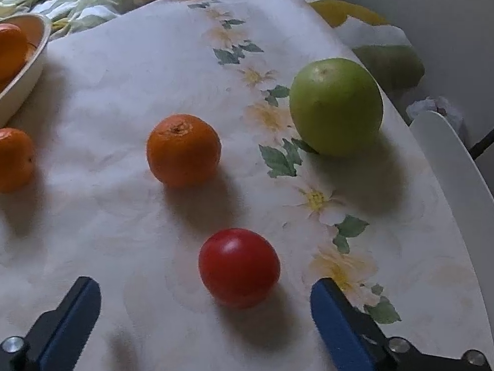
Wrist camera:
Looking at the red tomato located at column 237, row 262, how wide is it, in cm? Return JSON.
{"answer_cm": 3.0}

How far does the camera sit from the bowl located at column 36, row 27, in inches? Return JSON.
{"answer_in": 8.5}

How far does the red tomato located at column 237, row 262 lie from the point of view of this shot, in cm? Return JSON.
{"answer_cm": 11.2}

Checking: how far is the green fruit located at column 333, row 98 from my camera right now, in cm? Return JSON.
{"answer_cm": 12.9}

